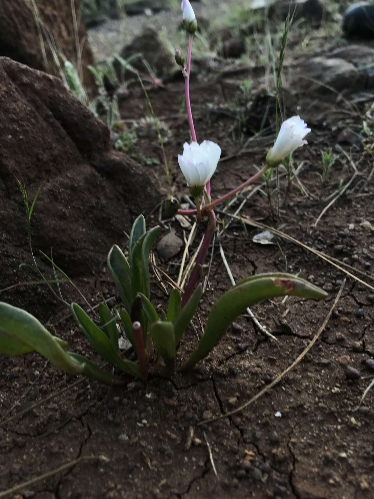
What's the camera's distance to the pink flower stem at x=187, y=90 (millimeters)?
Somewhere near 258 mm.

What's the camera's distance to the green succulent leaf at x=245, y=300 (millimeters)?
Somewhere near 226 mm.

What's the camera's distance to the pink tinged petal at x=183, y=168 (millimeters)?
Somewhere near 228 mm.

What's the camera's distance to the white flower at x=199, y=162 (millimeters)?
Somewhere near 226 mm.

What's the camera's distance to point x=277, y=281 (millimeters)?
Somewhere near 220 mm.

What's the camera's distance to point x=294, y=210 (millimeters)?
Somewhere near 353 mm.

